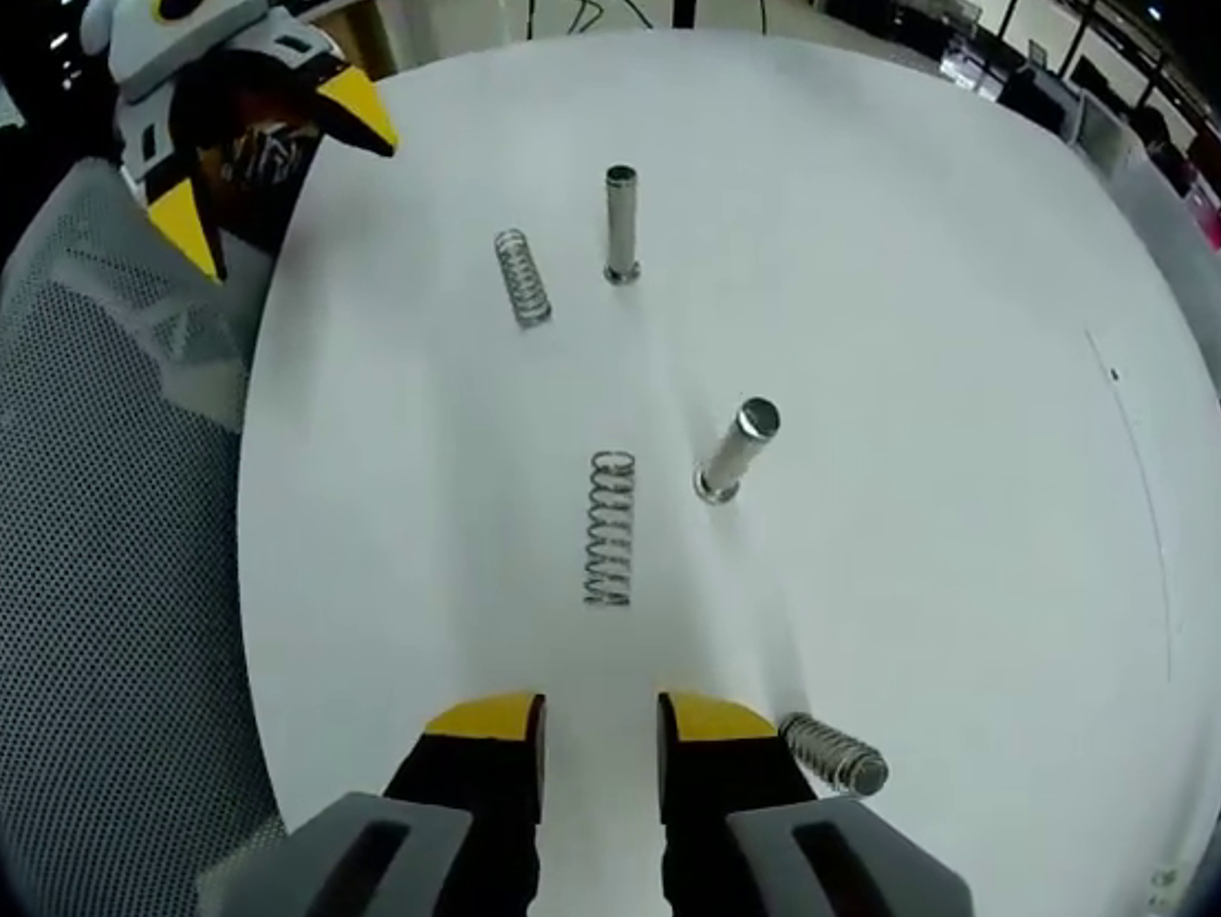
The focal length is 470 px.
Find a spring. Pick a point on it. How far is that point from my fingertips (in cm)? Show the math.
Where the fingertips would meet: pixel (598, 707), depth ≈ 12.5 cm
Spring: pixel (613, 468), depth ≈ 17.2 cm
Ahead = object depth - fingertip depth = 17.2 - 12.5 = 4.7 cm
Right of the fingertips ≈ 0.7 cm
Down from the fingertips ≈ -7.1 cm
Total distance = √(ahead² + right² + down²) = √(4.7² + 0.7² + (-7.1)²) = 8.5 cm
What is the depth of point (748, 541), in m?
0.161
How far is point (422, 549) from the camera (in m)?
0.168
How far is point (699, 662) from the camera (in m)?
0.150
